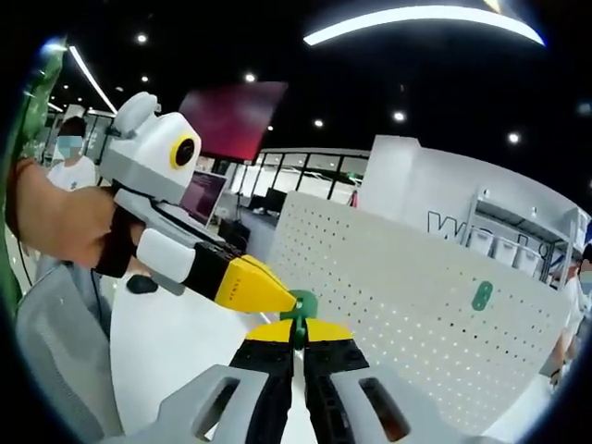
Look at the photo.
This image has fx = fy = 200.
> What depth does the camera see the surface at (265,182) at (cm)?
about 570 centimetres
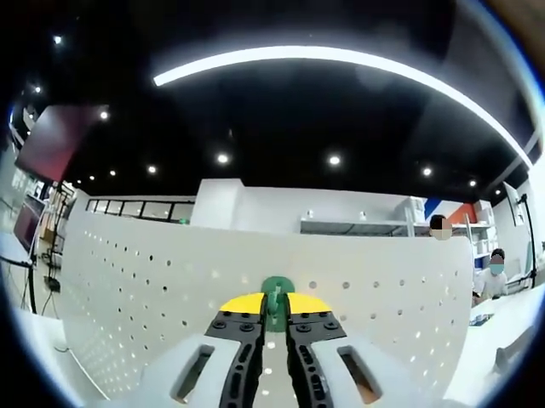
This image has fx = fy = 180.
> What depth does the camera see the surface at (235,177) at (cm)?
about 311 centimetres
